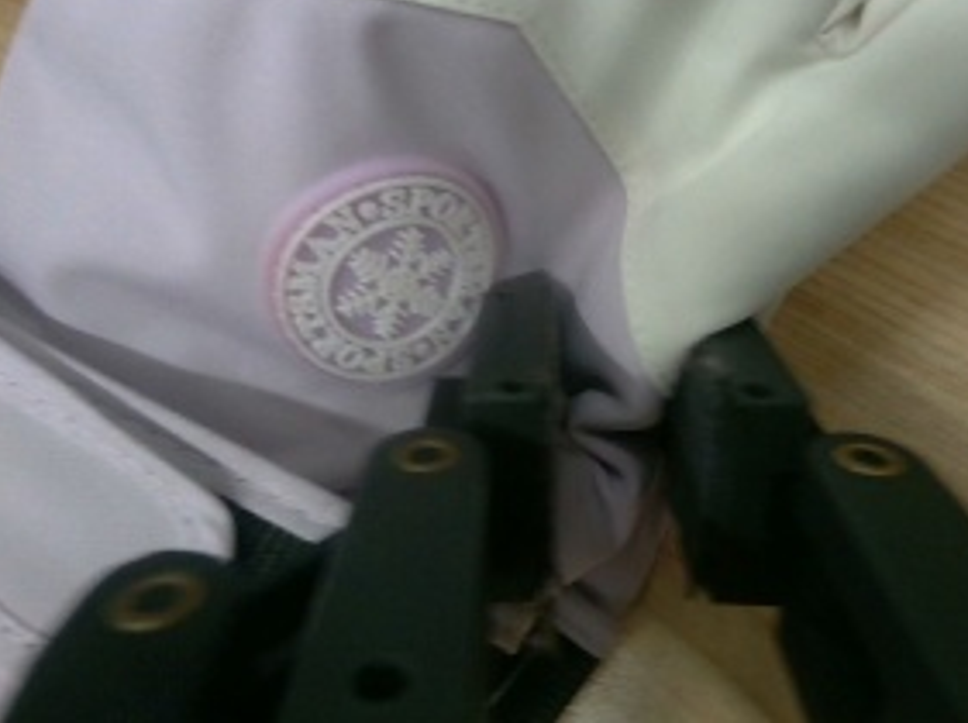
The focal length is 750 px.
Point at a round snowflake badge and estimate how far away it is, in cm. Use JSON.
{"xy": [390, 263], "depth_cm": 8.2}
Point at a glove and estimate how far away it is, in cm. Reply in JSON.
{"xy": [322, 105], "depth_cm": 7.3}
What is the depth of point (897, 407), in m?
0.107
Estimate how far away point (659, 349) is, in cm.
8.8
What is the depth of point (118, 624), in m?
0.053
